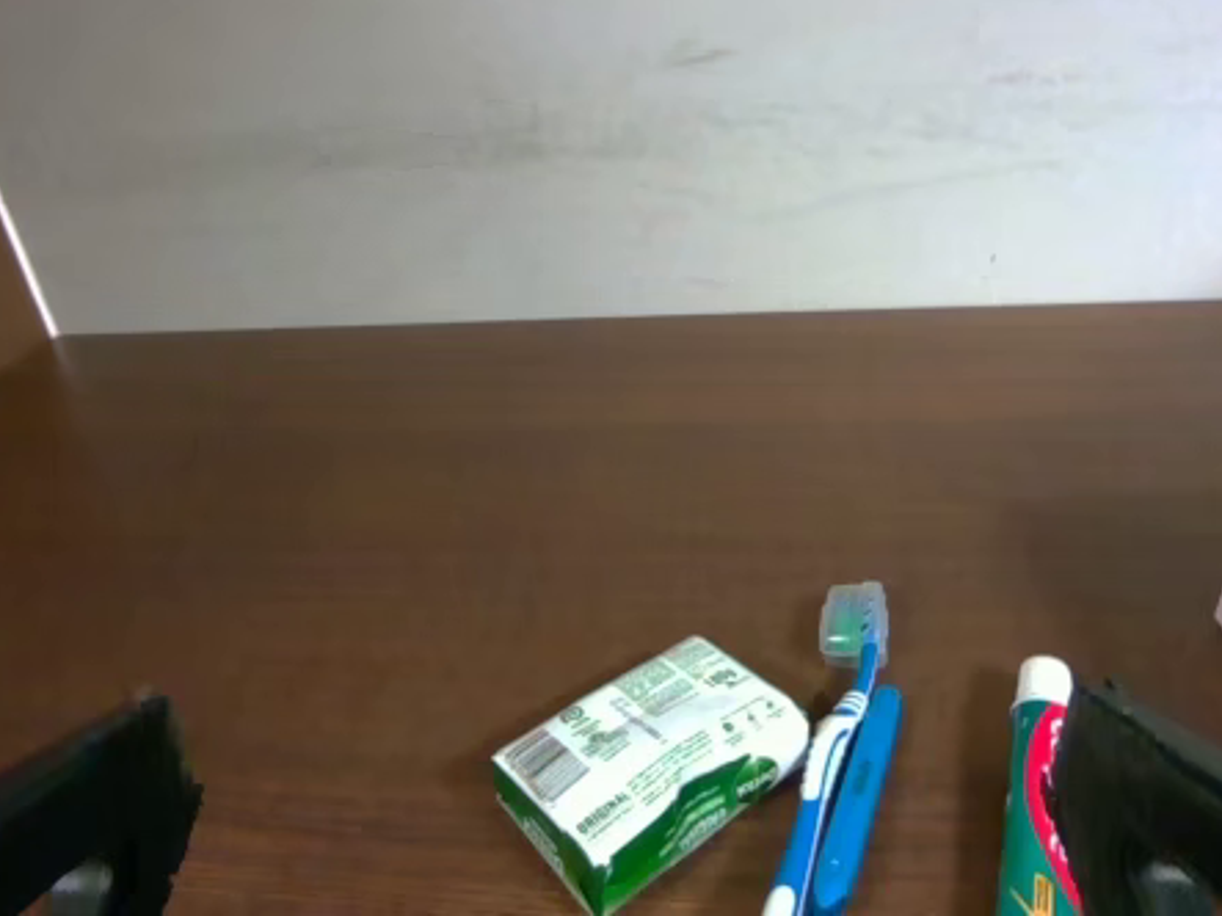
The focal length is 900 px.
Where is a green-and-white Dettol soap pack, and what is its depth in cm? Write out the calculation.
Pixel: (641, 768)
Endpoints: (600, 691), (710, 833)
Size in the image = sqrt((710 - 600)^2 + (833 - 691)^2) = 180 px
Real size: about 5.3 cm
Depth = focal length * real size / size in the image = 900 * 5.3 / 180 = 26.5 cm
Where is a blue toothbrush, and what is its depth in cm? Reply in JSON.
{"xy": [856, 613], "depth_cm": 33.3}
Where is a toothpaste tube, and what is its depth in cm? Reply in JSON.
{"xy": [1046, 677], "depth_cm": 29.2}
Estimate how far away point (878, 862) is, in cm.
26.3
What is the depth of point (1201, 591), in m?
0.349
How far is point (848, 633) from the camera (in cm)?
32.7
